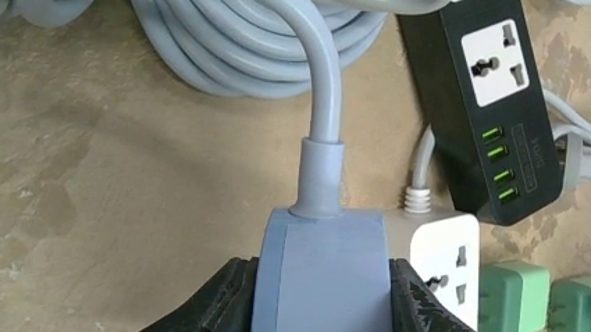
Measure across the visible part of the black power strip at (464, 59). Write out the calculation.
Real span: about 5.8 cm
Edge pixels: (413, 72), (530, 44)
Span in pixels = sqrt((530 - 413)^2 + (72 - 44)^2) = 120 px
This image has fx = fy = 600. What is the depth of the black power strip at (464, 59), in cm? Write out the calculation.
Depth = focal length * real span / span in pixels = 600 * 5.8 / 120 = 29.0 cm
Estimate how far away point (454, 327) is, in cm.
9.7
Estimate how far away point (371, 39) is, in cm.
23.2
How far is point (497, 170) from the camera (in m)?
0.284
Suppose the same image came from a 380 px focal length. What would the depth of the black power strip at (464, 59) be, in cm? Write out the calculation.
Depth = focal length * real span / span in pixels = 380 * 5.8 / 120 = 18.4 cm
